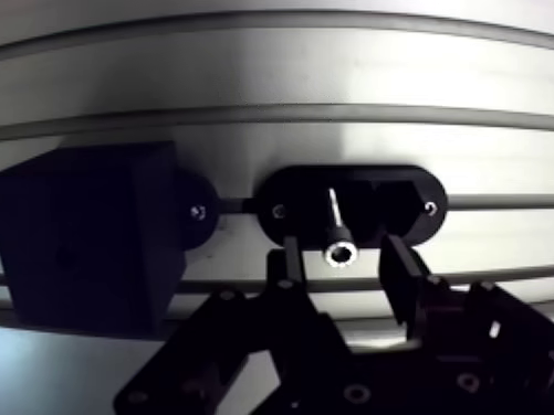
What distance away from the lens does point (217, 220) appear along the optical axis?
224 millimetres

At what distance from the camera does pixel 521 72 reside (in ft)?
0.678

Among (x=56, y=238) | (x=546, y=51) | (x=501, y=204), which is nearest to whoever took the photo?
(x=56, y=238)

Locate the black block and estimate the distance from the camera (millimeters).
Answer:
(77, 248), 165 millimeters

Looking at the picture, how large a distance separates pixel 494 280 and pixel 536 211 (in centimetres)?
5.4

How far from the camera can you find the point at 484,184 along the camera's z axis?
0.745ft

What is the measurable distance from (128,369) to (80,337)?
0.127 ft

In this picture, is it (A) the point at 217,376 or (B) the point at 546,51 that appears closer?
(A) the point at 217,376

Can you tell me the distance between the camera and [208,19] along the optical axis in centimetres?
20.6

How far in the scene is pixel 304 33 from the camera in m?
0.203

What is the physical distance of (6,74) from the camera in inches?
8.09

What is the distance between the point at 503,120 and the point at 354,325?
15.4 centimetres

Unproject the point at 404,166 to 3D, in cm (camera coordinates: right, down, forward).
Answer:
(6.8, -2.2, 22.1)

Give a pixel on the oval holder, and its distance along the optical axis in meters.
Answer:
(405, 204), 0.205 meters

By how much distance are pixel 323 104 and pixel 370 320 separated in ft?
0.440

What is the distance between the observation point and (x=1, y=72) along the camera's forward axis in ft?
0.672

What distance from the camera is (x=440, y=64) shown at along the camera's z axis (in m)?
0.207

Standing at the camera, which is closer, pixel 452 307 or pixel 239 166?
pixel 452 307

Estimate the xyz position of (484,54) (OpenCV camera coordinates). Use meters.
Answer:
(0.116, -0.085, 0.204)
